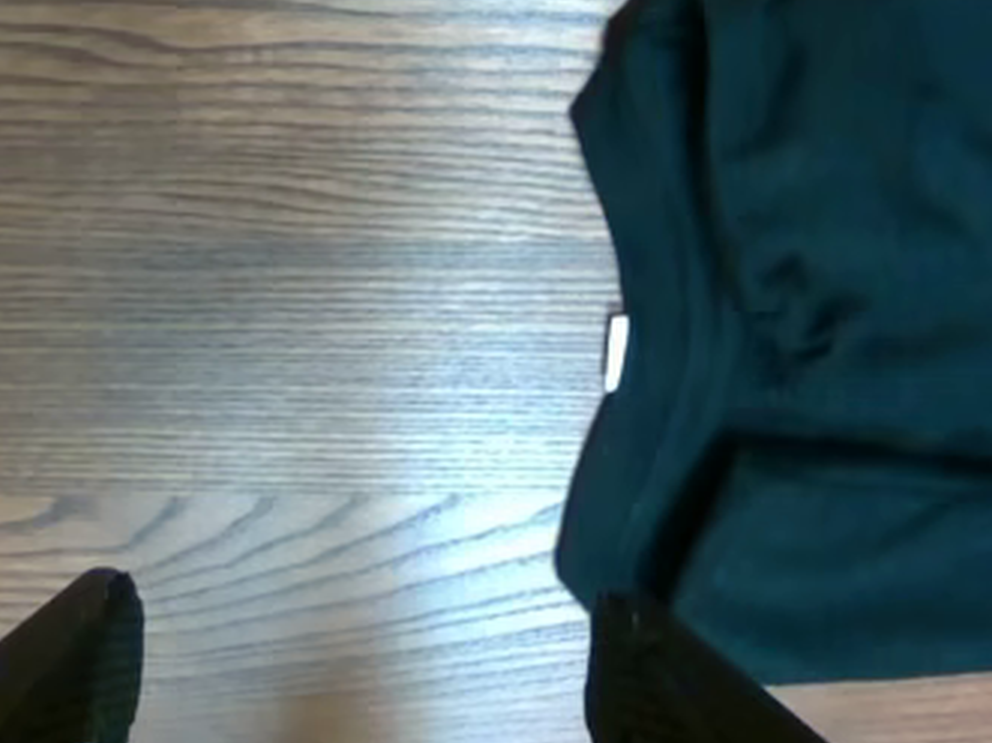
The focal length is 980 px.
| jaw tip to the white tag at 618,319 distance | 229 mm. |
